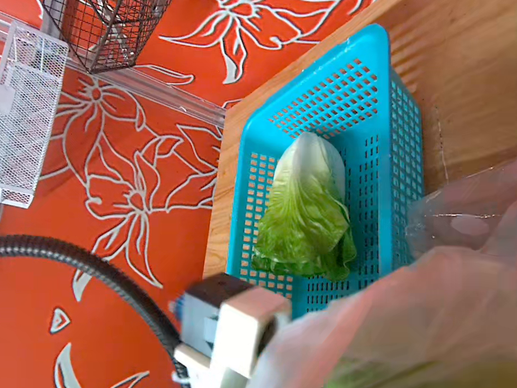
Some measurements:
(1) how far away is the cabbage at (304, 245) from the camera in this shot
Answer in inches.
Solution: The camera is 16 inches from the cabbage at (304, 245).
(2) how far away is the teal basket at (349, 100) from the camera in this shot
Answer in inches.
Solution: The camera is 18 inches from the teal basket at (349, 100).
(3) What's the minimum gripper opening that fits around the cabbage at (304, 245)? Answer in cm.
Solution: The cabbage at (304, 245): about 10 centimetres.
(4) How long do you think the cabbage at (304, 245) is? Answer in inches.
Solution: It's about 6 inches long.
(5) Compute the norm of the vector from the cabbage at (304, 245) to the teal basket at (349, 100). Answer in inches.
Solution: Looks like 7 inches.
